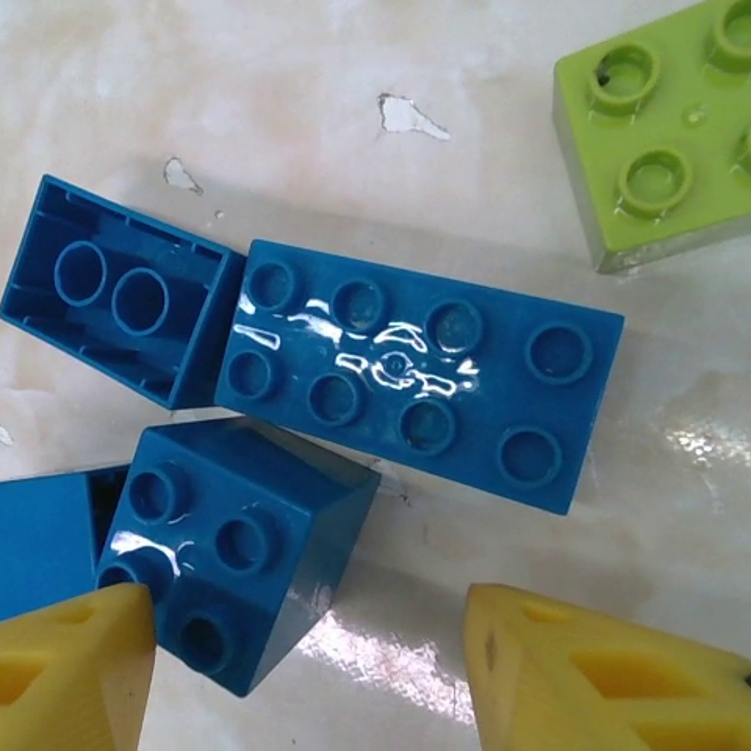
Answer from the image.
Q: Which lateral side of the green brick near (678, 113), as seen in the photo, are the fingertips on?
A: left
Q: In the picture, is the green brick near (678, 113) further left or further right than the blue building block near (111, 285)?
A: right
Q: Is moving left what the blue lego near (240, 515) must do to come in line with the stationary gripper? Reply YES or NO.
A: NO.
